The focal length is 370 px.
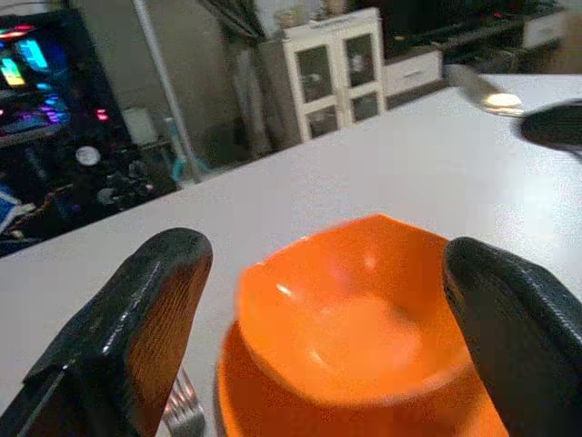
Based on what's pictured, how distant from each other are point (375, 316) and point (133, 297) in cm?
27.1

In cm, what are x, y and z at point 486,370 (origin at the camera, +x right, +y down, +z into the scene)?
(4.3, 3.4, 8.3)

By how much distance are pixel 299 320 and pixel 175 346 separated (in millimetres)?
237

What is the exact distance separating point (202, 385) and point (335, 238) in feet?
0.545

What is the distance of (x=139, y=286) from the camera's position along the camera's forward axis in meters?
0.069

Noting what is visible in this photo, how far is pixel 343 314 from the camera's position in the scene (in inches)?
12.55

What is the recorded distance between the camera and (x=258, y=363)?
0.230m

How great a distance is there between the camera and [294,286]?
1.057 feet

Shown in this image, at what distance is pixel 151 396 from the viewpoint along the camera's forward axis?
68 millimetres

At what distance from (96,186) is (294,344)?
2.684ft

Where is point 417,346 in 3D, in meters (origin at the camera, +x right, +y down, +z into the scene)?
(0.090, 0.095, 0.274)

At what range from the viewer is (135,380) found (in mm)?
62

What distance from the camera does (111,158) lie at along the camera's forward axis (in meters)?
0.916

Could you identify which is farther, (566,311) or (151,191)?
(151,191)

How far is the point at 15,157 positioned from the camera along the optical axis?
0.858 meters

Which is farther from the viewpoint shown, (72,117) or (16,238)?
(72,117)

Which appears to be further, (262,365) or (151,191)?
(151,191)
